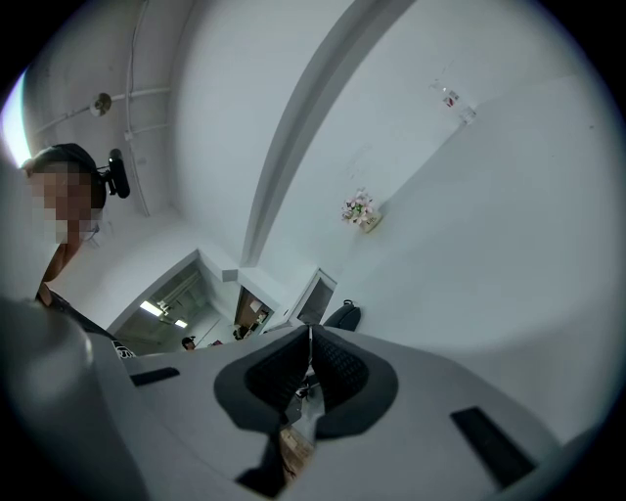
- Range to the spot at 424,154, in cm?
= 54.0
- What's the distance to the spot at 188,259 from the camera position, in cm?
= 158.4
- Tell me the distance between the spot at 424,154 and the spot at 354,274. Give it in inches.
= 26.8
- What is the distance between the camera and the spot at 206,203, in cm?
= 129.5
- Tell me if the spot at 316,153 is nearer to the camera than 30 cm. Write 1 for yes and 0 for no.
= 0
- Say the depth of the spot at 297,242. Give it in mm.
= 1264
